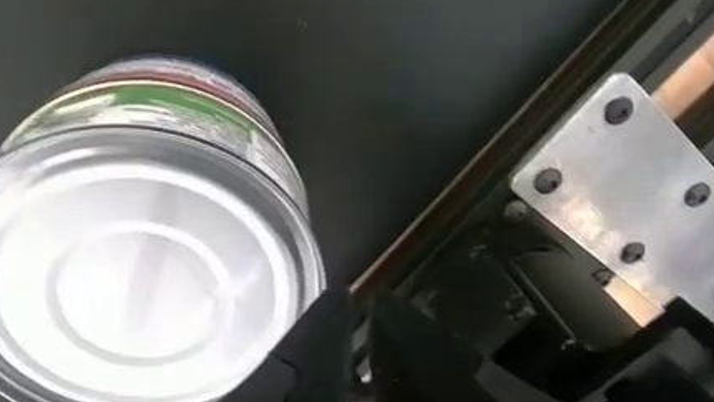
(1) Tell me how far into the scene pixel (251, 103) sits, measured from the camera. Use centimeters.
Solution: 15.8
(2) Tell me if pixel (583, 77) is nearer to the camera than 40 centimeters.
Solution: Yes.
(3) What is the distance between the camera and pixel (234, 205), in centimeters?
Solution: 11.4
